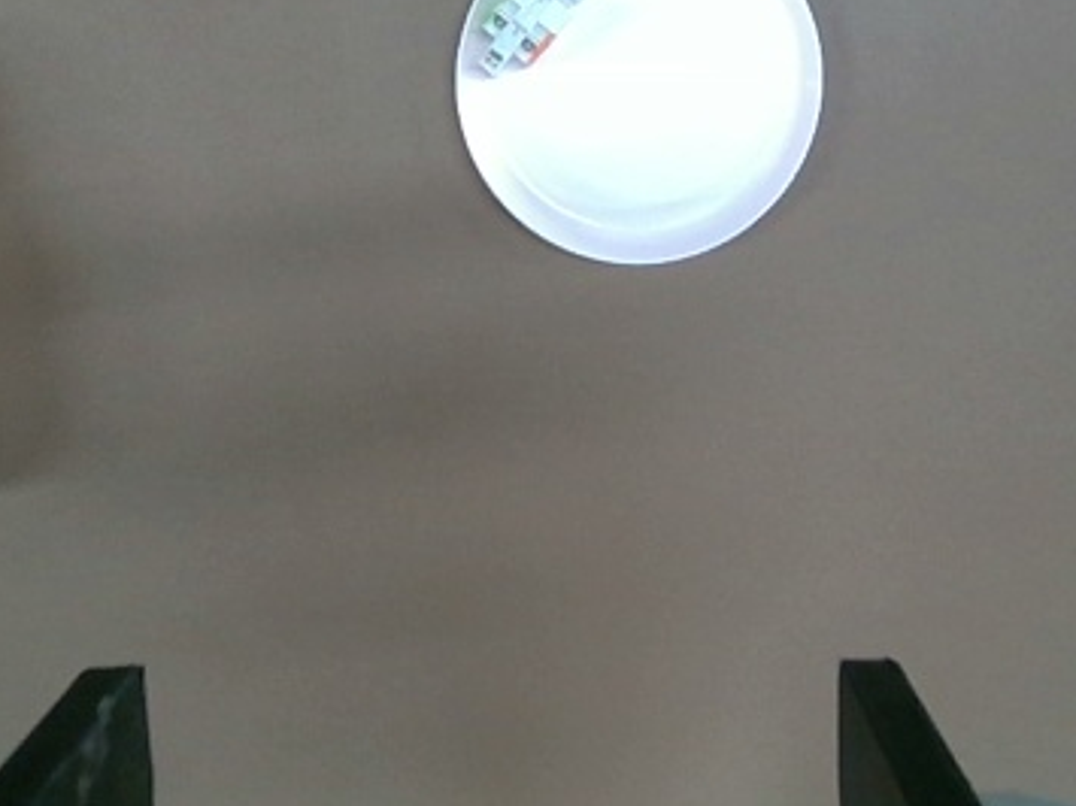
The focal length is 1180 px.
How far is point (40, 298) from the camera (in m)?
0.64
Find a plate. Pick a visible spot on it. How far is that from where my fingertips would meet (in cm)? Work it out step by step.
Where the fingertips would meet: pixel (493, 686), depth: about 16.4 cm
Plate: pixel (641, 146), depth: about 60.8 cm
Ahead = object depth - fingertip depth = 60.8 - 16.4 = 44.4 cm
Right of the fingertips: about 4.7 cm
Down from the fingertips: about -11.8 cm
Total distance = sqrt(ahead^2 + right^2 + down^2) = sqrt(44.4^2 + 4.7^2 + (-11.8)^2) = 46.2 cm
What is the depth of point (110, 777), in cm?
13.8
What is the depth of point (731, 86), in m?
0.60
